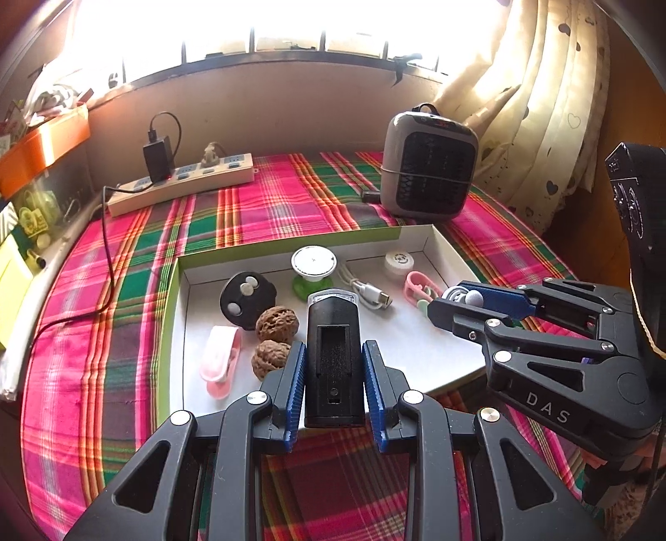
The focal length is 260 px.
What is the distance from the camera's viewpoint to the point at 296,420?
0.079 metres

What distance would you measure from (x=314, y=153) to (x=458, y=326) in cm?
45.6

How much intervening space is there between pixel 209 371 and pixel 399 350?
132 mm

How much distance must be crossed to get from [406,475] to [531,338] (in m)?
0.109

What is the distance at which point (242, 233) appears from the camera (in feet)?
0.866

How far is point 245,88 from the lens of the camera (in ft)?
1.209

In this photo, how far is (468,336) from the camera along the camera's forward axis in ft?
0.392

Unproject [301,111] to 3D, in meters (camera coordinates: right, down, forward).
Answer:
(-0.064, -0.346, 0.432)

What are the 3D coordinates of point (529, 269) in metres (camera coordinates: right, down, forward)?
(0.263, -0.018, 0.270)

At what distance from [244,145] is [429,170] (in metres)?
0.378

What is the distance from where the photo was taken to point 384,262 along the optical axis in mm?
225

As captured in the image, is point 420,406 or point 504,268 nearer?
point 420,406

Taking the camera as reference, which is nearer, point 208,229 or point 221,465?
point 221,465

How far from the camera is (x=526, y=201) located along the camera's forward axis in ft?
2.176

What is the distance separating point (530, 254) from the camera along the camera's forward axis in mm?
297

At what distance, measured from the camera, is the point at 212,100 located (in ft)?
1.190

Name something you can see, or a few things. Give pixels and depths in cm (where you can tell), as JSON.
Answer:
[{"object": "black disc", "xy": [246, 298], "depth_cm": 18.0}, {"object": "green-based stand", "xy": [313, 266], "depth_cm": 18.9}, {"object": "power strip", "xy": [183, 181], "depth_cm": 31.3}, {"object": "white jar", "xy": [398, 263], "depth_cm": 21.9}, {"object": "white USB cable", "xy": [366, 291]}, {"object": "grey space heater", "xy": [429, 167], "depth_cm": 25.6}]
